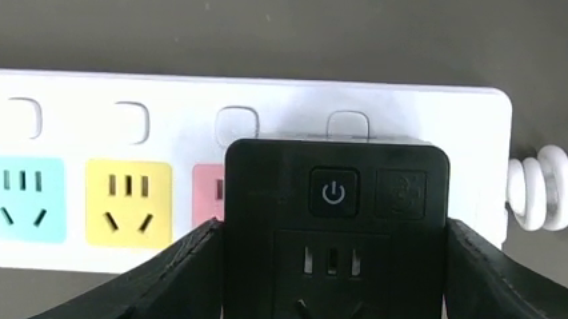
The white power strip at (12, 178) — how far ahead of the fingertips along the approach axis?
1.7 in
Could you estimate how far the black cube plug adapter at (336, 235) is from the fingertips of the gripper?
0.4 in
Q: lateral offset of the white power strip at (12, 178) from the end effector's fingertips.
4.9 in left
